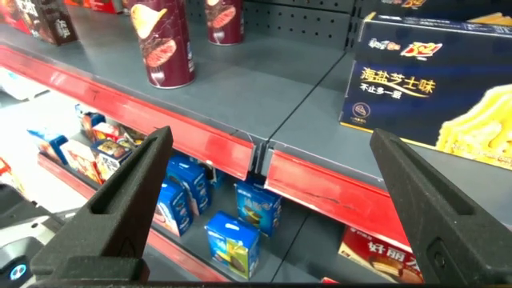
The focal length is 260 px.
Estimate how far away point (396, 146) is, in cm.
10.8
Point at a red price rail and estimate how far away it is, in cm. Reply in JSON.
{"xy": [321, 186], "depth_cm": 25.3}
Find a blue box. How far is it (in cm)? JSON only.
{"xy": [433, 88], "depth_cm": 23.7}
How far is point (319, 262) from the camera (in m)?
0.59
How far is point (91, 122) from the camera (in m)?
0.77
